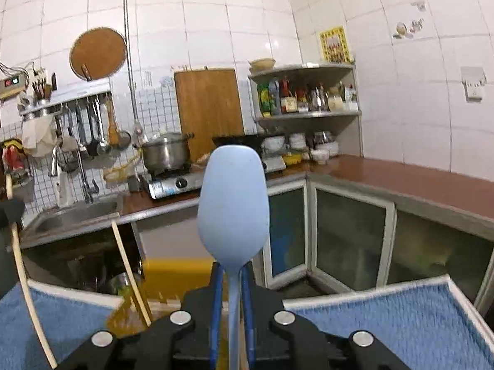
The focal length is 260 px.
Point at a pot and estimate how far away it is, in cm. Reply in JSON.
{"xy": [163, 153], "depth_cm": 118.9}
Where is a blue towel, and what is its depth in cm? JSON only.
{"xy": [421, 323], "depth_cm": 28.9}
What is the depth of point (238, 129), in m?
1.711
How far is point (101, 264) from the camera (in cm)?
123.3
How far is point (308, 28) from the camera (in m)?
1.621
